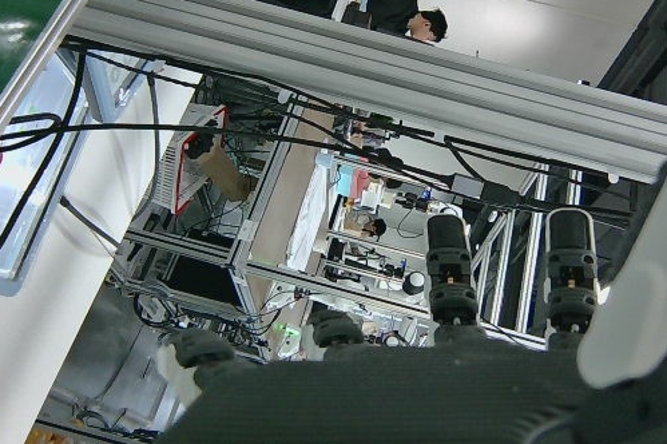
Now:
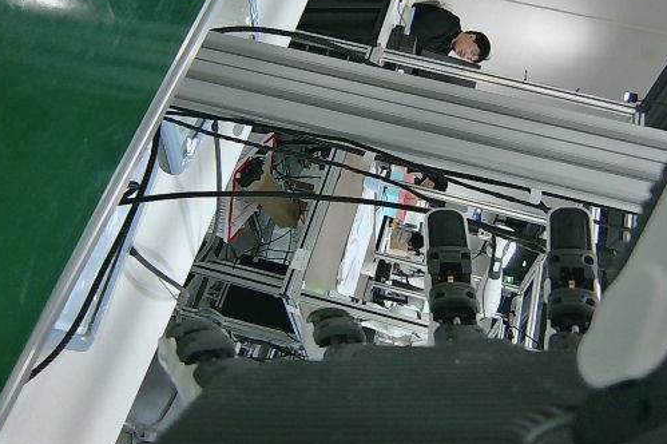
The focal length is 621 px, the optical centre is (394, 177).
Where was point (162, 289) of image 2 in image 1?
[97, 245]
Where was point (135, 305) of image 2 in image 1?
[68, 257]
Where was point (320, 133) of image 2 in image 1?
[236, 71]
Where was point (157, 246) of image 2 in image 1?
[91, 201]
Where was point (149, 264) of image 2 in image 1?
[82, 216]
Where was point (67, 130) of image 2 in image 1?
out of view
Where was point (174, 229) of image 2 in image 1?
[110, 185]
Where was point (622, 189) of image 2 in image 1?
[516, 131]
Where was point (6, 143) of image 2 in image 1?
out of view
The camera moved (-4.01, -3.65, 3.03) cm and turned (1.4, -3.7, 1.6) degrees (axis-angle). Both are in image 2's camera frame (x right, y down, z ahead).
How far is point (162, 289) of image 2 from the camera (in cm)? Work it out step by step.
In image 1: (97, 245)
Lens distortion: small
Corrected for the turn = (97, 245) rotated by (-1.4, 3.7, -1.6) degrees = (146, 266)
Disparity in y = 266 - 289 = -23 px
Pixels from centre = 266 - 177 = 89 px
Depth = (focal length * move down - pixels from centre * move ahead) / disparity = (621 * (-3.65) - 89 * 3.03) / (-23) = (-2266.65 - 269.67) / (-23) = -2536.32 / (-23) = 110.3 cm
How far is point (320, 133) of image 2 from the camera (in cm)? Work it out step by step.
In image 1: (236, 71)
Lens distortion: small
Corrected for the turn = (236, 71) rotated by (-1.4, 3.7, -1.6) degrees = (276, 92)
Disparity in x = 276 - 320 = -44 px
Pixels from centre = 276 - 394 = -118 px
Depth = (focal length * move right - pixels from centre * move ahead) / disparity = (621 * (-4.01) - (-118) * 3.03) / (-44) = (-2490.21 - (-357.54)) / (-44) = -2132.67 / (-44) = 48.5 cm
